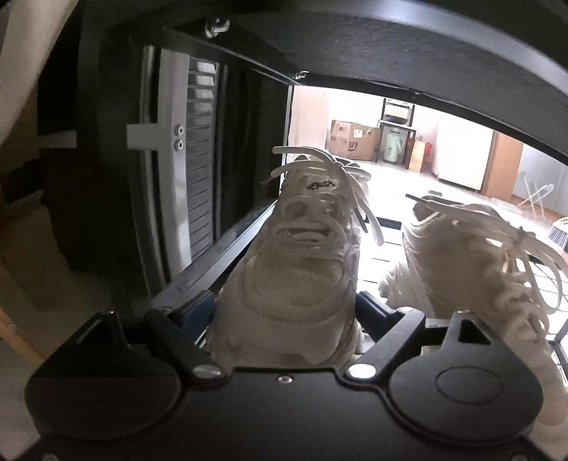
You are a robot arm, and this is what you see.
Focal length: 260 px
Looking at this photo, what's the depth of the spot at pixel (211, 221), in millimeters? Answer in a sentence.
Along the camera's viewing axis, the spot at pixel (211, 221) is 398 millimeters out.

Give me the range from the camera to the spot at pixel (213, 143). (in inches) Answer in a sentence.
The distance from the camera to the spot at pixel (213, 143) is 13.9 inches.

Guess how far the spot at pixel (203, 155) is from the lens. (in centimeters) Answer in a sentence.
The z-distance from the camera to the spot at pixel (203, 155) is 33.6 centimeters.

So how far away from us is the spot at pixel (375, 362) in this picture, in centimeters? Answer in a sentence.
Measured from the camera, the spot at pixel (375, 362) is 6.0 centimeters away.

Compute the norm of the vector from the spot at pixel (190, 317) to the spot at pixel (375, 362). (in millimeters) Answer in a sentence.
The segment joining the spot at pixel (190, 317) and the spot at pixel (375, 362) has a length of 73 millimeters.

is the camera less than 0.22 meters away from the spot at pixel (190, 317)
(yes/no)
Yes

